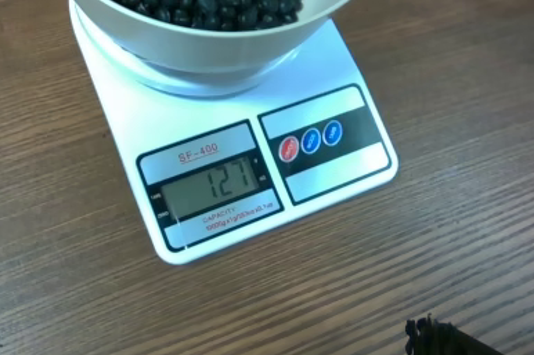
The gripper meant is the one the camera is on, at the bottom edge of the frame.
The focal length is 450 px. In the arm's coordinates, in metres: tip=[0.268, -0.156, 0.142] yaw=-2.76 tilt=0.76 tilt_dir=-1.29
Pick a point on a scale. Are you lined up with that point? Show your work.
Scale: at (213, 120)
Going straight down, the gripper lands at: (184, 329)
Gap right in the image ≈ 0.012 m
Gap up in the image ≈ 0.111 m
Image right, in the arm's axes = (cos(yaw), sin(yaw)) = (cos(-2.76), sin(-2.76)) = (-0.928, -0.372)
Image up, in the arm's axes = (-sin(yaw), cos(yaw)) = (0.372, -0.928)
Move = gap right × image right + gap up × image up = 0.012 × (-0.928, -0.372) + 0.111 × (0.372, -0.928) = (0.030, -0.107) m
Target = tip + move = (0.268, -0.156) + (0.030, -0.107) = (0.298, -0.263) m
Distance to move = √(0.030² + (-0.107)²) = 0.111 m
Lined up (within 0.02 m)? 0.111 ≥ 0.02, so no
